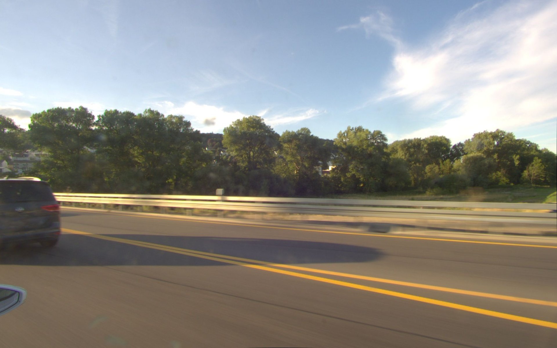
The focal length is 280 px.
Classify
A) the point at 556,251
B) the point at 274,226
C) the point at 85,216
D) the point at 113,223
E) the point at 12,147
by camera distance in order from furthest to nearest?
the point at 12,147 > the point at 85,216 > the point at 113,223 > the point at 274,226 > the point at 556,251

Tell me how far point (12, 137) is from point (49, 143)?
33.5 ft

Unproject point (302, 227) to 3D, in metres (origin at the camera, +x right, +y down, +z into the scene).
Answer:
(0.81, 1.58, 9.77)

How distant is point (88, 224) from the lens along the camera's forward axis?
10706mm

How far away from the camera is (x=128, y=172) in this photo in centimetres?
7912

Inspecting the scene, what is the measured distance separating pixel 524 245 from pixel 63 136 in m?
98.8

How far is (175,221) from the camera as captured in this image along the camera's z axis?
11367 mm

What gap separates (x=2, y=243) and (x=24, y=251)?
119 cm

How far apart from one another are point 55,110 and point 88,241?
93.9 meters

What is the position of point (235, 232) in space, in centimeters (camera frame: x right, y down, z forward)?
(-135, 158, 886)

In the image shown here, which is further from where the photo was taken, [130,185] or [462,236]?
[130,185]

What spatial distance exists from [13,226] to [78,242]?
1.72m

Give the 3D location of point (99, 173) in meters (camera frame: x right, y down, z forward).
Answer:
(-48.50, -1.60, 77.21)

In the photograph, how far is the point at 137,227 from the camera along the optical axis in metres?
9.88

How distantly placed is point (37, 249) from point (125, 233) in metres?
2.37

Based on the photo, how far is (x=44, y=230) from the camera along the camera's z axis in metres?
5.06

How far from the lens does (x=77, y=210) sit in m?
16.7

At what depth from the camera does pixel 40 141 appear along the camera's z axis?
76.6m

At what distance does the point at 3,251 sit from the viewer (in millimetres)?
6145

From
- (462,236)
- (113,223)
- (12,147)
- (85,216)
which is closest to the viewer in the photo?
(462,236)

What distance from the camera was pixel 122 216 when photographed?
43.6 ft

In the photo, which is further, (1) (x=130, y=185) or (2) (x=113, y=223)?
(1) (x=130, y=185)

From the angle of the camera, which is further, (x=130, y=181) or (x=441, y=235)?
(x=130, y=181)
